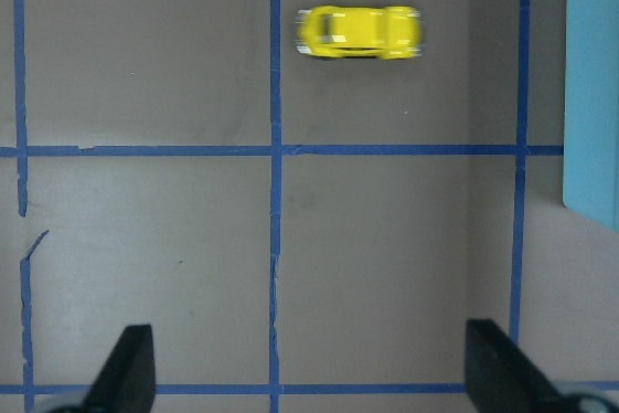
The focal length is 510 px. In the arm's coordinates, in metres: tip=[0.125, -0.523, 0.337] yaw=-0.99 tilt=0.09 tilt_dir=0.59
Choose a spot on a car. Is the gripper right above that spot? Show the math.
Car: at (333, 32)
Spot straight below the gripper: (282, 205)
Offset right in the image ≈ 0.049 m
Offset up in the image ≈ 0.162 m
Image right, in the arm's axes = (cos(yaw), sin(yaw)) = (cos(-0.99), sin(-0.99)) = (0.549, -0.836)
Image up, in the arm's axes = (-sin(yaw), cos(yaw)) = (0.836, 0.549)
Move = offset right × image right + offset up × image up = 0.049 × (0.549, -0.836) + 0.162 × (0.836, 0.549) = (0.162, 0.048) m
Target = tip + move = (0.125, -0.523) + (0.162, 0.048) = (0.287, -0.475) m
Length of the move = √(0.162² + 0.048²) = 0.169 m
Lined up (within 0.02 m)? 0.169 ≥ 0.02, so no
